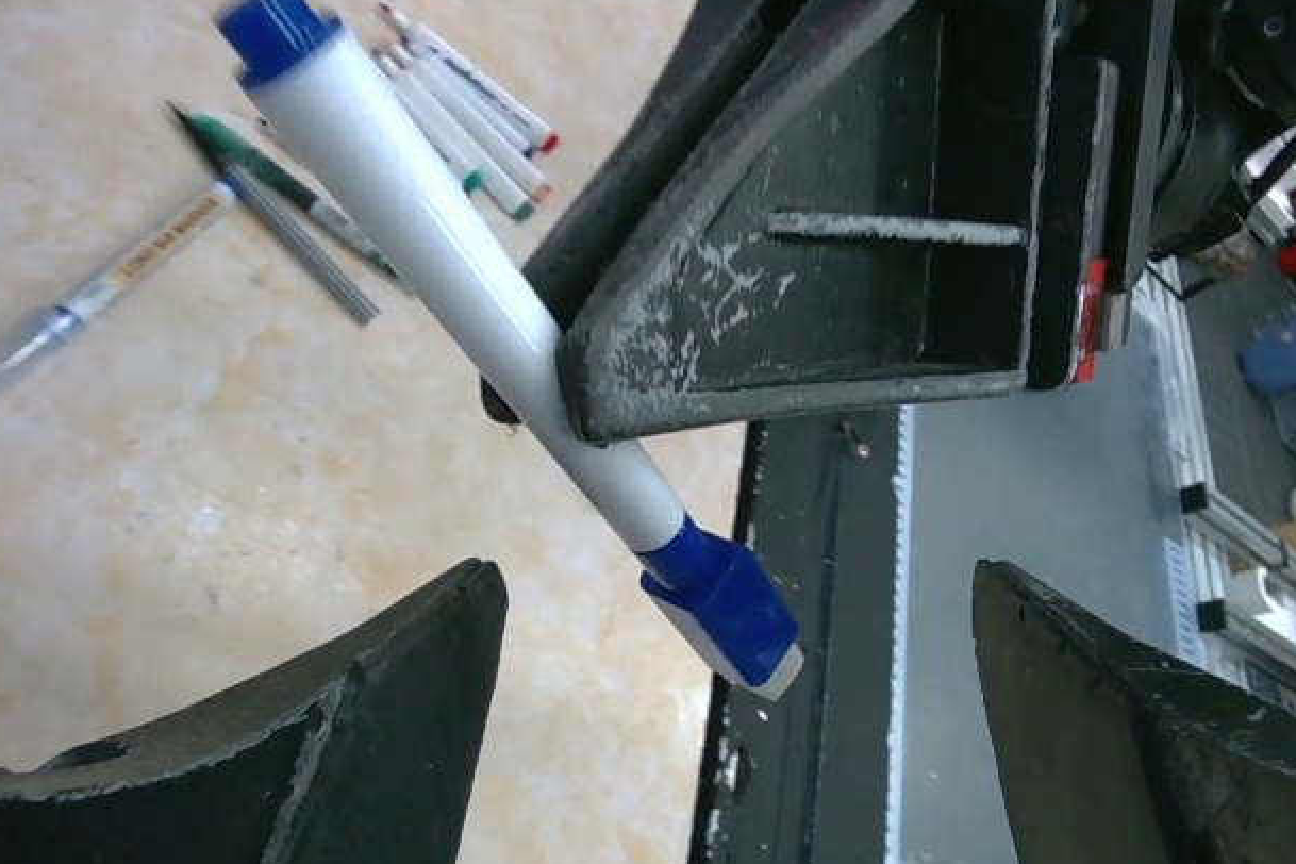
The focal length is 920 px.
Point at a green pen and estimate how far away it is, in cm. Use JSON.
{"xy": [220, 143], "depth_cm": 39.4}
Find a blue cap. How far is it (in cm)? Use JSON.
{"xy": [709, 579], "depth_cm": 12.2}
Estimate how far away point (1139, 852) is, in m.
0.087
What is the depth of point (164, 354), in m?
0.355
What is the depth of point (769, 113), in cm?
10.9
